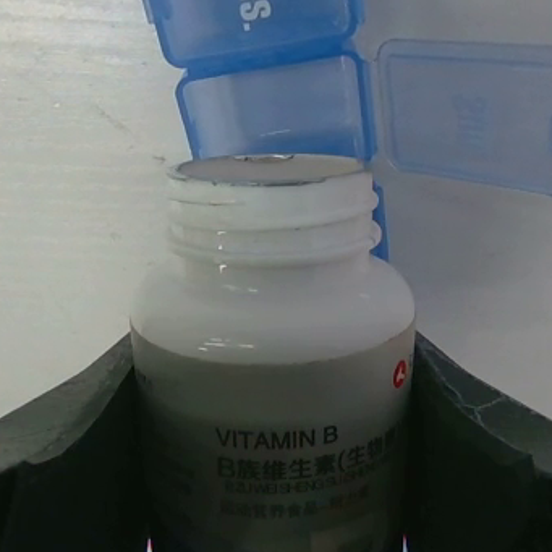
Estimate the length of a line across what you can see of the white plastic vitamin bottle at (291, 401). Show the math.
Actual span ≈ 4.4 cm
Opposite edges: (141, 401), (405, 401)
Span in pixels = 405 - 141 = 264 px
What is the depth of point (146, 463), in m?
0.112
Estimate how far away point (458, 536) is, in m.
0.086
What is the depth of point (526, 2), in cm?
13.7
